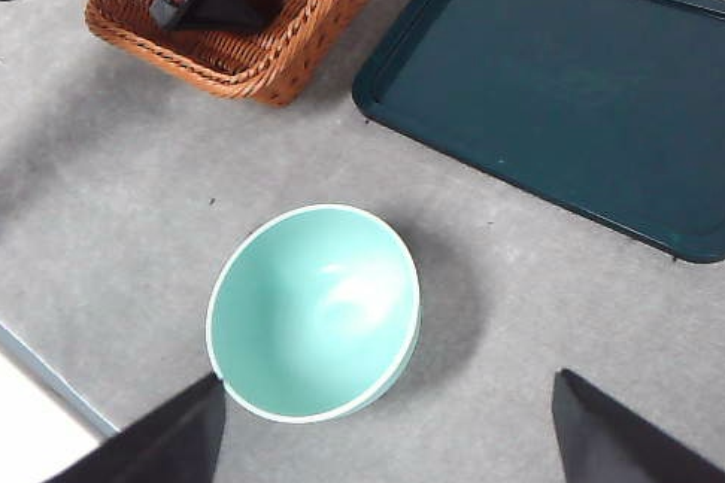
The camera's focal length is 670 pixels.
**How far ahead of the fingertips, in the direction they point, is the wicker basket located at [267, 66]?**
333 mm

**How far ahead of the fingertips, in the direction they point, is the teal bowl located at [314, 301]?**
263 mm

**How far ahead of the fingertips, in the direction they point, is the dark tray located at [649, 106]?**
297 mm

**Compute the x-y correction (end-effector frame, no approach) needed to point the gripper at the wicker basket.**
Left by 76 mm / up by 16 mm

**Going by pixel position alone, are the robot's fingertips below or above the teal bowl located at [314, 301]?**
Below

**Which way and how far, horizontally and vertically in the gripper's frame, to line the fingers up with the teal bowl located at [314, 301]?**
Left by 45 mm / down by 116 mm

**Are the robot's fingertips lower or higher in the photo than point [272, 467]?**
Higher

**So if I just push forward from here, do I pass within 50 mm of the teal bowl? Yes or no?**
No

